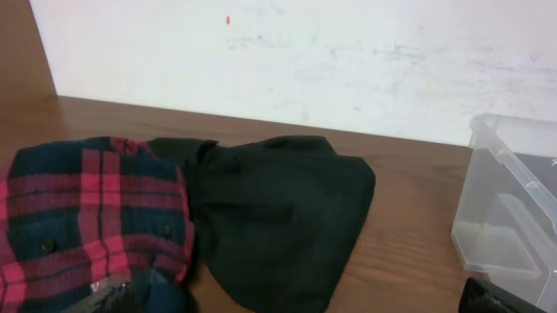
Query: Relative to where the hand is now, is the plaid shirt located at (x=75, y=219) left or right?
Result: Left
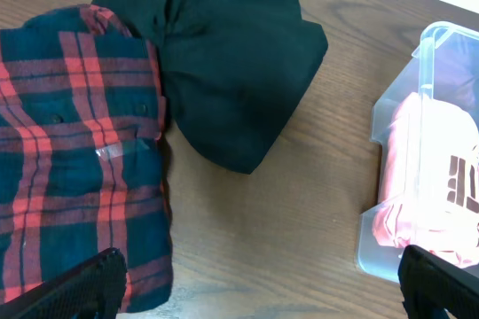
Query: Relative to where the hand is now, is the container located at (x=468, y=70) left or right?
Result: Right
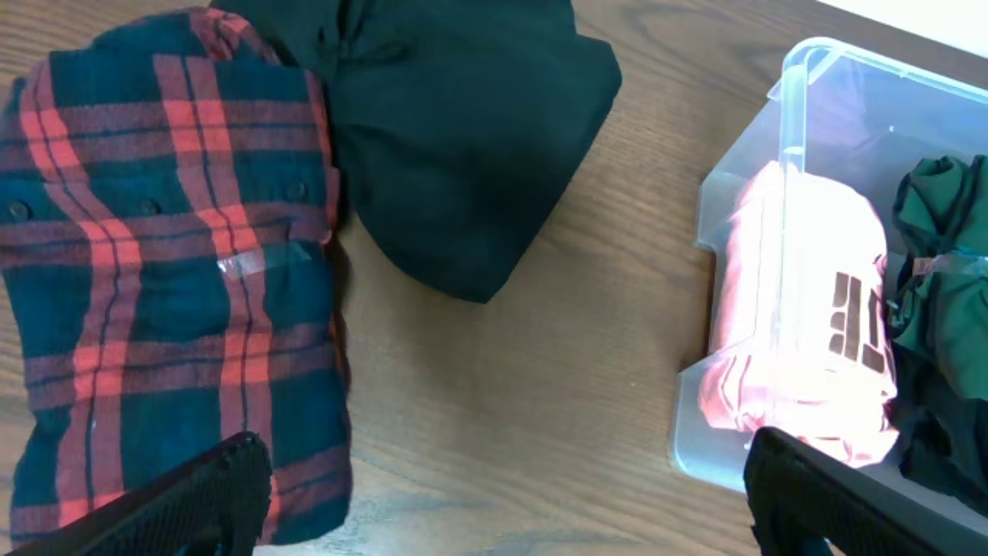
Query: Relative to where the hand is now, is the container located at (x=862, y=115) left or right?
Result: Right
